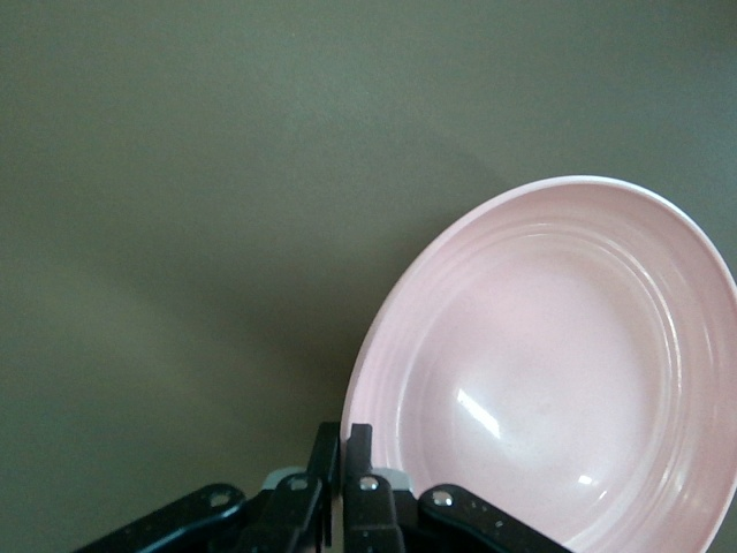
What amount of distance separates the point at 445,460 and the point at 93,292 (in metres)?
0.213

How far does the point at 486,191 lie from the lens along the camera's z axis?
10.14 inches

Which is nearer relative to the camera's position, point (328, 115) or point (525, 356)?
point (525, 356)

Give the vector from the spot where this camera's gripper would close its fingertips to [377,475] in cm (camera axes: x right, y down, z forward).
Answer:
(1.2, -0.9, -4.3)

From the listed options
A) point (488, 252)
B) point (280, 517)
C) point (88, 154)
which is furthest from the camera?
point (88, 154)

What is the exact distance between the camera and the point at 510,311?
0.613ft

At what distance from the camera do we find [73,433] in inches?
10.46

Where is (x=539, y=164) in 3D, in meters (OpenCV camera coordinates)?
(0.097, -0.068, 0.257)

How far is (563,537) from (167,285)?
0.240 metres

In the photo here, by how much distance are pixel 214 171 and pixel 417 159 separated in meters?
0.113

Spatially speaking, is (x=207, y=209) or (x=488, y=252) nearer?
(x=488, y=252)

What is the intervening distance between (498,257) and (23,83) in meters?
0.259

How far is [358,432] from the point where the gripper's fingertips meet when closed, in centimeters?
1.7

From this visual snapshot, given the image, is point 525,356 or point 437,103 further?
point 437,103

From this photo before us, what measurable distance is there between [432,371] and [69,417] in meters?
0.226

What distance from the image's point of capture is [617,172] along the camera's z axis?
10.22 inches

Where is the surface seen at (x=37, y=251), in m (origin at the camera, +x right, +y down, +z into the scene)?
(-0.188, -0.017, 0.248)

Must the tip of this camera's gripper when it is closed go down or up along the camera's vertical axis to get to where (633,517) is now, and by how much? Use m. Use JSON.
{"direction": "down", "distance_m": 0.044}

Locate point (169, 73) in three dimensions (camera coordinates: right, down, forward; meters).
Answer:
(-0.109, -0.112, 0.237)

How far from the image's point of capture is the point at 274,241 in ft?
0.837

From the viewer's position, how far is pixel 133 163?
0.799ft

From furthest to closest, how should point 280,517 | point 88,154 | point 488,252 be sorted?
point 88,154 > point 488,252 > point 280,517

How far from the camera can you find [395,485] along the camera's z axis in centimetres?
13.3

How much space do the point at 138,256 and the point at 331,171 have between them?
119 millimetres

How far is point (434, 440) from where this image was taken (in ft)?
0.588

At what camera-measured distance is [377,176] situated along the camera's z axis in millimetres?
253

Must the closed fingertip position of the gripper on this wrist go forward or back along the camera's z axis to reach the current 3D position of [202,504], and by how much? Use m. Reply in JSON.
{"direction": "back", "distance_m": 0.057}
